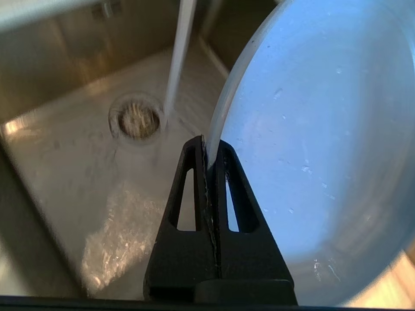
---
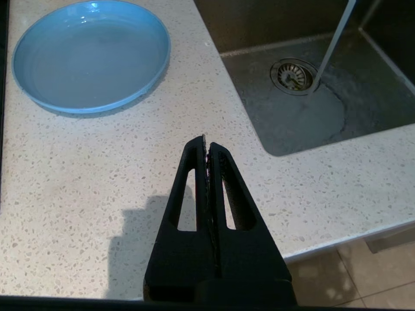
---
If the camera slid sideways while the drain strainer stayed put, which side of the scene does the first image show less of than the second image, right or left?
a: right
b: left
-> b
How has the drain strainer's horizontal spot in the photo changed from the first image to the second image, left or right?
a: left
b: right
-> b
